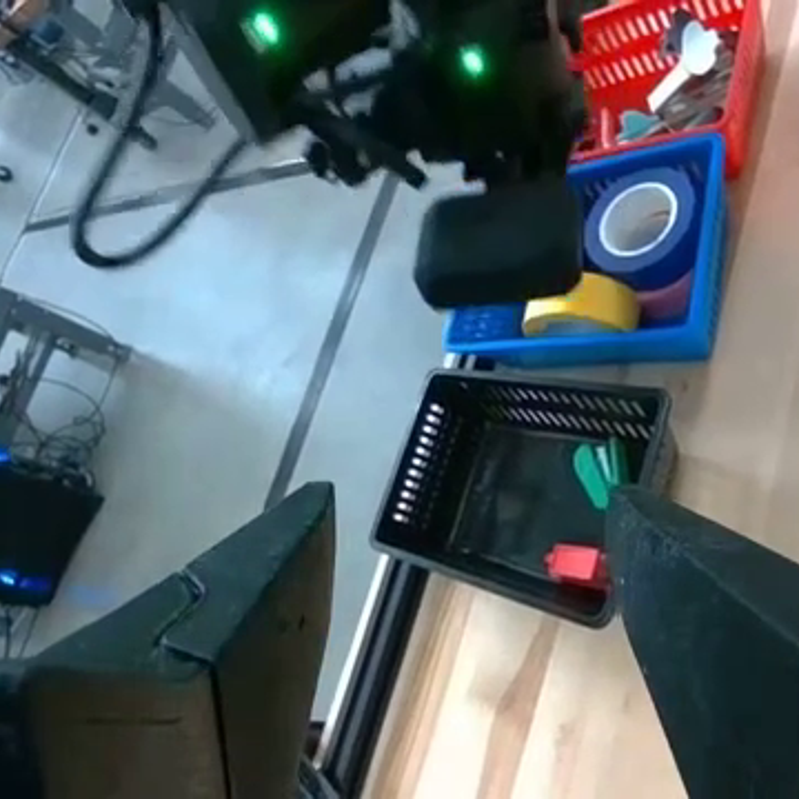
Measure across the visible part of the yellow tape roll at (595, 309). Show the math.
Actual size ≈ 5.6 cm
Edges: (528, 306), (636, 301)
Size in pixels = √((636 − 528)² + (306 − 301)²) = 108 px
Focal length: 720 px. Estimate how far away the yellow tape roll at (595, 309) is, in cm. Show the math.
Depth = focal length × actual size / size in pixels = 720 × 5.6 / 108 = 37.3 cm
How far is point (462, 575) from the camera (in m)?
0.36
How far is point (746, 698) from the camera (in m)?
0.07
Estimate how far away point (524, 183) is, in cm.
27.3
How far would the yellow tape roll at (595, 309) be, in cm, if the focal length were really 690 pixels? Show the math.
Depth = focal length × actual size / size in pixels = 690 × 5.6 / 108 = 35.8 cm
